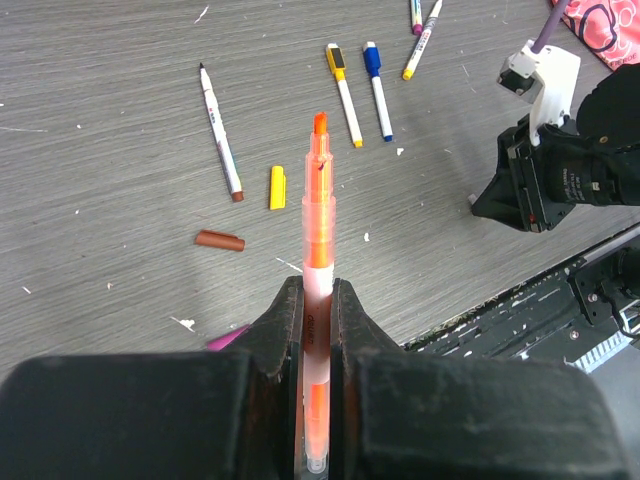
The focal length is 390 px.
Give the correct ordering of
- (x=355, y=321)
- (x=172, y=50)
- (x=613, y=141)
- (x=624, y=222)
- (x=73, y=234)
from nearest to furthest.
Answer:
1. (x=355, y=321)
2. (x=613, y=141)
3. (x=73, y=234)
4. (x=172, y=50)
5. (x=624, y=222)

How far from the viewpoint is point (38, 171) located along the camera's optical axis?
0.31 m

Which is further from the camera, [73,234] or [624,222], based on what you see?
[624,222]

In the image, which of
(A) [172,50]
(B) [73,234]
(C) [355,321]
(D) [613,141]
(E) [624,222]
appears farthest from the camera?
(E) [624,222]

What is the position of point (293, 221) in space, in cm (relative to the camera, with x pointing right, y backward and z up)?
(-2.6, -37.6, 1.9)

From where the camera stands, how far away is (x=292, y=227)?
1.232ft

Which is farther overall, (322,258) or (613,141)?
(613,141)

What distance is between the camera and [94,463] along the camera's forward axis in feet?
0.10

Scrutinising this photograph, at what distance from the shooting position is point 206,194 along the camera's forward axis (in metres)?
0.35

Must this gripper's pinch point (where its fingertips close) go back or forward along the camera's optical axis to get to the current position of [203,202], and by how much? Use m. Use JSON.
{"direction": "forward", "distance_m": 0.201}

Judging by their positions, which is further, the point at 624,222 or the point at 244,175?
the point at 624,222

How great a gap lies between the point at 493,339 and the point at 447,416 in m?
0.45

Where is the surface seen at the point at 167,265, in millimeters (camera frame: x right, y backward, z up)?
(-130, -333, -20)

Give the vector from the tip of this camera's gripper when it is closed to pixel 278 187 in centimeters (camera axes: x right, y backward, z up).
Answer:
(-3.7, -21.7, 6.7)

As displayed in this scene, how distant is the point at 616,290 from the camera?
0.50 m

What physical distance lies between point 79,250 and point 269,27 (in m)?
0.28

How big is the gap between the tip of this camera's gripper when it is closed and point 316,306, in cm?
2.7

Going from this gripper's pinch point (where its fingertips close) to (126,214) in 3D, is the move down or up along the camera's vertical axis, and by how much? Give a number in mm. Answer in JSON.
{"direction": "up", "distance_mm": 40}

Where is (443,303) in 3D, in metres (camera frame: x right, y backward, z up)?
(0.133, -0.421, -0.067)

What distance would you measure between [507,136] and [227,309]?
29.1cm

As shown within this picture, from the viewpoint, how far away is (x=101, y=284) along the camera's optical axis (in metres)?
0.31

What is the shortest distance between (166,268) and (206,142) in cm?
12.0

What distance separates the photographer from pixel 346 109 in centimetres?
40.8

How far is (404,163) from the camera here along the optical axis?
42.9 cm

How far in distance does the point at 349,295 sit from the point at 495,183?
32.6 centimetres

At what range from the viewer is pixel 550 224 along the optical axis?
35.4cm

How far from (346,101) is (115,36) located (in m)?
0.22
